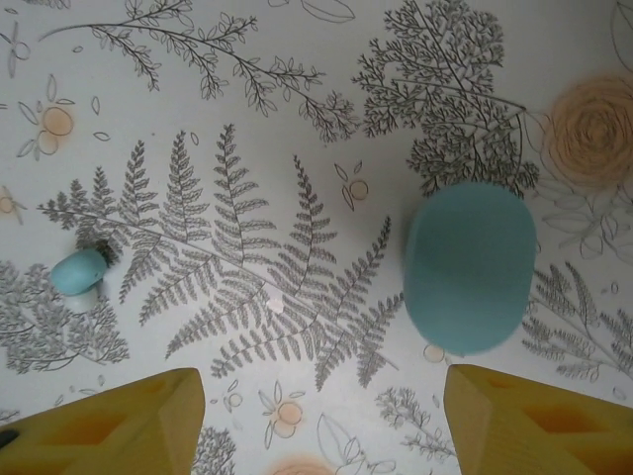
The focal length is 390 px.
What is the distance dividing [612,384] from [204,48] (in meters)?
0.210

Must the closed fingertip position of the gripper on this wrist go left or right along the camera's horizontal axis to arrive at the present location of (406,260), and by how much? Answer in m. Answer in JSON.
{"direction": "right", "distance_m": 0.030}

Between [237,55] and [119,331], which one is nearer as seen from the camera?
[237,55]

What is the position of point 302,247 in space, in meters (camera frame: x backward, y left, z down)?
(-0.156, 0.007, 0.004)

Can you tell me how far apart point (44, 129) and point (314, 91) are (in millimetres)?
113

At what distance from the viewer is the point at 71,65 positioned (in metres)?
0.153

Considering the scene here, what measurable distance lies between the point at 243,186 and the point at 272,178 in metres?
0.012

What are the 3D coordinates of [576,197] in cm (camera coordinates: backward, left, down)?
(-14.5, -9.8, -1.5)

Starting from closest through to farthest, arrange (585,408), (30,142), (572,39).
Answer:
(585,408) < (572,39) < (30,142)

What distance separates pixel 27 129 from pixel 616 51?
9.04 inches

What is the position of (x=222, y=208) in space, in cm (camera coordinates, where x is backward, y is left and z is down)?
(-15.6, 3.9, -1.2)

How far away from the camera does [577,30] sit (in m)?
0.137

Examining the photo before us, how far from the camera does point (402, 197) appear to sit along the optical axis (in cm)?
15.0

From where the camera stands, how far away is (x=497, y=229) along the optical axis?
125 mm

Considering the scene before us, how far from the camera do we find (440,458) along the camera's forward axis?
165 mm

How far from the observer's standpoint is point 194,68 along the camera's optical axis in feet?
0.490

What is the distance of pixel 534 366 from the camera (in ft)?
0.511

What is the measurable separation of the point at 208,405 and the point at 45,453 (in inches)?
4.70

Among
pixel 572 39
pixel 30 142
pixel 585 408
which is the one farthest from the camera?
pixel 30 142

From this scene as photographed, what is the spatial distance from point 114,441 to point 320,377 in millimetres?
112

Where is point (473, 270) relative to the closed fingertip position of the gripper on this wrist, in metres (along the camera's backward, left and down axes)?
(-0.034, -0.050, -0.025)

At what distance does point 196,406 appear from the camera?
90mm

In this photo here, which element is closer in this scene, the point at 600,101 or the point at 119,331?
the point at 600,101

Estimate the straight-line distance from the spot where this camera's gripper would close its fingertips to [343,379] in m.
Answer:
0.074

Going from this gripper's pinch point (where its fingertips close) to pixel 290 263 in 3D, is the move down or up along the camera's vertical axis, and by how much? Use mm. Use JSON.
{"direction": "up", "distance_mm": 25}

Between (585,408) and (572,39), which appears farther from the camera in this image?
(572,39)

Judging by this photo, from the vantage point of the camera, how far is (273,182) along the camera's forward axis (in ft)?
0.503
